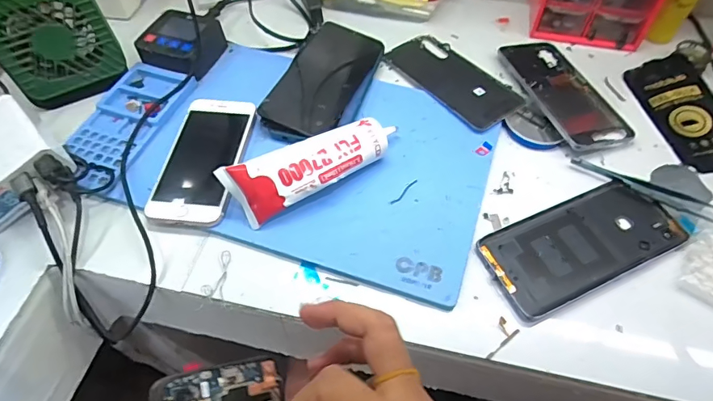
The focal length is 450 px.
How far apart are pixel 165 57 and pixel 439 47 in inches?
11.93

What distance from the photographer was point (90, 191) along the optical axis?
40.7 centimetres

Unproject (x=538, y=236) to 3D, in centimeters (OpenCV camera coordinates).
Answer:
(15.6, 3.1, 38.1)

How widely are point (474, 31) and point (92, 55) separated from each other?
1.414 feet

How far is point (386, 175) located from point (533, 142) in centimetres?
15.4

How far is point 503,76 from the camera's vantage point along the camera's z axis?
501 millimetres

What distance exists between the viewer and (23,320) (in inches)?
14.29

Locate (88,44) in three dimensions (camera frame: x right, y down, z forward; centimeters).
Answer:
(-26.6, -15.5, 46.2)

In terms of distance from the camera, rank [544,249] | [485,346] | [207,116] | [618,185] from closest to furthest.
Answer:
[485,346]
[544,249]
[618,185]
[207,116]

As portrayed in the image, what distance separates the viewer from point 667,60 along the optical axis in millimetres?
504

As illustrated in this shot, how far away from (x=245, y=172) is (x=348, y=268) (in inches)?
4.41

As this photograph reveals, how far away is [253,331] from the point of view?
1.490ft

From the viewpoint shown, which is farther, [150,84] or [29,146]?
[150,84]

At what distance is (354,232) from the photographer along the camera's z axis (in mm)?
382

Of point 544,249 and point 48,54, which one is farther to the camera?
point 48,54

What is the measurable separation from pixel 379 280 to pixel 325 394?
0.445 ft

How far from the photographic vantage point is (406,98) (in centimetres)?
47.5

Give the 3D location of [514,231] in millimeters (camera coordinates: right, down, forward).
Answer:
(137, 27, 385)

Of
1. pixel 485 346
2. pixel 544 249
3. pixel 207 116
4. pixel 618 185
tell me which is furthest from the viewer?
pixel 207 116

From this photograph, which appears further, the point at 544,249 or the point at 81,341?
the point at 81,341

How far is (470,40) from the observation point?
555 millimetres

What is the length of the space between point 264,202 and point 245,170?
0.03 metres

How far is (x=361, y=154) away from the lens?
39.0 cm
